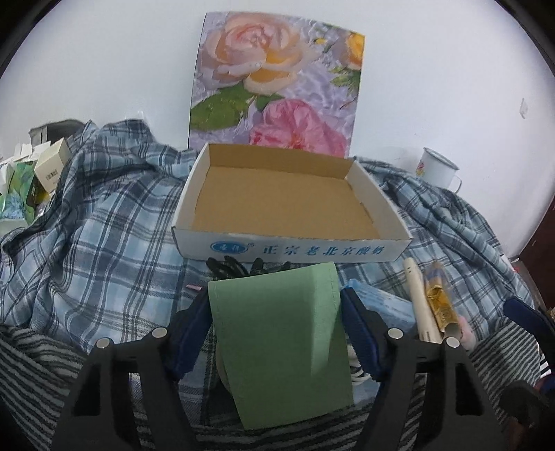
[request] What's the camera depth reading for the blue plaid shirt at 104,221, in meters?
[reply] roughly 0.175 m
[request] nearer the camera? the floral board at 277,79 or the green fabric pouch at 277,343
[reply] the green fabric pouch
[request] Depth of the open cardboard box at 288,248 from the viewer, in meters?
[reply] roughly 0.182 m
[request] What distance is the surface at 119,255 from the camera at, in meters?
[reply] roughly 0.170 m
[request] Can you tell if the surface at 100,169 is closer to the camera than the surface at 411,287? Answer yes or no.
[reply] no
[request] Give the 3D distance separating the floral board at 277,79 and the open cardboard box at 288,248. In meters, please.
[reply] roughly 0.296 m
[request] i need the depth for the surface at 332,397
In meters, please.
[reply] roughly 0.092 m
